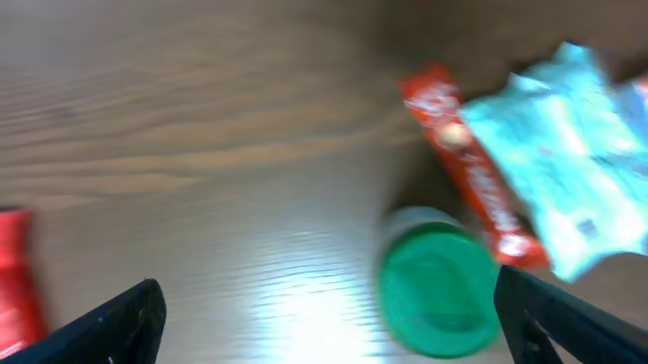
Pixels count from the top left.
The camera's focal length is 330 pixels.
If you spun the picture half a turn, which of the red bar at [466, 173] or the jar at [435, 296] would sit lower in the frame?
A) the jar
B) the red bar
B) the red bar
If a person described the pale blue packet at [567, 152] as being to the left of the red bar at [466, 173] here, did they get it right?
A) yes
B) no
B) no
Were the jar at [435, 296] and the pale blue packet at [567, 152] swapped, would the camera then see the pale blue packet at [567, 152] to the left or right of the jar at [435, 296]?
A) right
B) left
B) left
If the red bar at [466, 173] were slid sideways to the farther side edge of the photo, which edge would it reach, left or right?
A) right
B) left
B) left
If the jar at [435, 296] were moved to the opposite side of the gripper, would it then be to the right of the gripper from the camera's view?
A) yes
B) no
B) no
